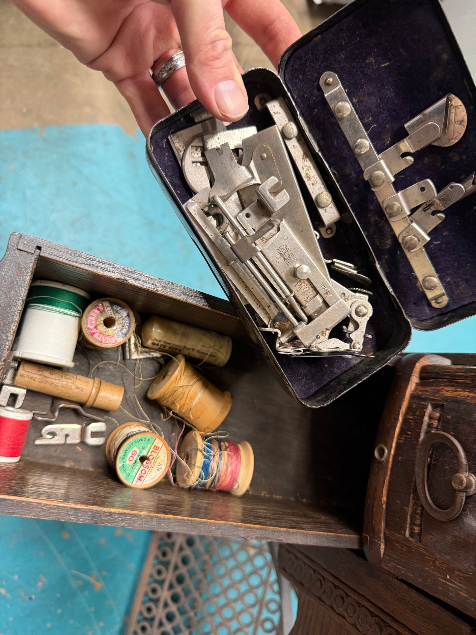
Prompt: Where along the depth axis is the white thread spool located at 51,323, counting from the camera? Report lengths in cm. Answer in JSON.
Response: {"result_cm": 30.6}

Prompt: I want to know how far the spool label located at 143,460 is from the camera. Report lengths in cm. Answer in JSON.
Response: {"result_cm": 32.4}

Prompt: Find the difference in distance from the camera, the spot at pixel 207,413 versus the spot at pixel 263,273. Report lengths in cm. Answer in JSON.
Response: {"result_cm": 5.4}

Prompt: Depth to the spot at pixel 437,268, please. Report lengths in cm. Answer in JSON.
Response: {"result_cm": 32.6}

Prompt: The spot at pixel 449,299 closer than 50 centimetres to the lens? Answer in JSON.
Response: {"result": true}

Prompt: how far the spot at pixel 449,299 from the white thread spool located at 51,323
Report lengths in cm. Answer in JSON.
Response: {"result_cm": 22.5}

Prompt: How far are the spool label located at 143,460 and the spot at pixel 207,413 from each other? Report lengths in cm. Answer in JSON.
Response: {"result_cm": 5.4}

